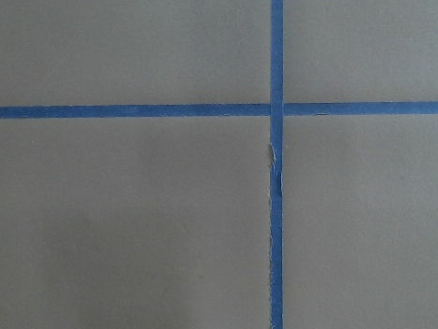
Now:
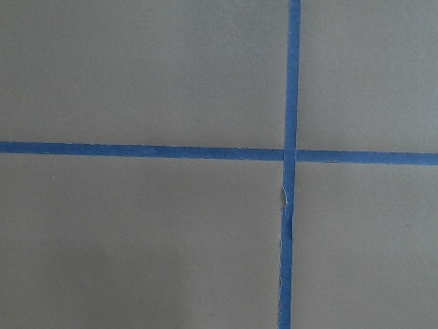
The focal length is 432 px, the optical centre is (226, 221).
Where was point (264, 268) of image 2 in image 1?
[254, 228]
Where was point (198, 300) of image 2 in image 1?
[187, 263]
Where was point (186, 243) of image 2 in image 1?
[172, 205]
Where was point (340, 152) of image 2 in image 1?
[329, 104]
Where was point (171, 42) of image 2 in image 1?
out of view
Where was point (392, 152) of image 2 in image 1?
[384, 102]
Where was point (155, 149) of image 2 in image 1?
[136, 108]
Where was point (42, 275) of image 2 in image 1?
[27, 243]
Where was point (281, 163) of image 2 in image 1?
[268, 118]
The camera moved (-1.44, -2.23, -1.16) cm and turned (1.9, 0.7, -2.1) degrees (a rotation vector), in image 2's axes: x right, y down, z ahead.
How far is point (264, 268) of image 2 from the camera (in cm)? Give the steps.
Match in image 1: (254, 228)
Lens distortion: small
With the camera's turn undone = (254, 228) rotated by (-1.9, -0.7, 2.1) degrees = (248, 243)
Shift in y = 243 - 268 = -25 px
Pixels from centre = 243 - 221 = 22 px
Depth = (focal length · move down - pixels from centre · move ahead) / shift = (432 · (-2.23) - 22 · (-1.16)) / (-25) = (-963.36 - (-25.52)) / (-25) = -937.84 / (-25) = 37.5 cm
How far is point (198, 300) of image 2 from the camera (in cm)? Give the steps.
Match in image 1: (187, 263)
Lens distortion: small
With the camera's turn undone = (187, 263) rotated by (-1.9, -0.7, 2.1) degrees = (180, 276)
Shift in y = 276 - 300 = -24 px
Pixels from centre = 276 - 221 = 55 px
Depth = (focal length · move down - pixels from centre · move ahead) / shift = (432 · (-2.23) - 55 · (-1.16)) / (-24) = (-963.36 - (-63.8)) / (-24) = -899.56 / (-24) = 37.5 cm
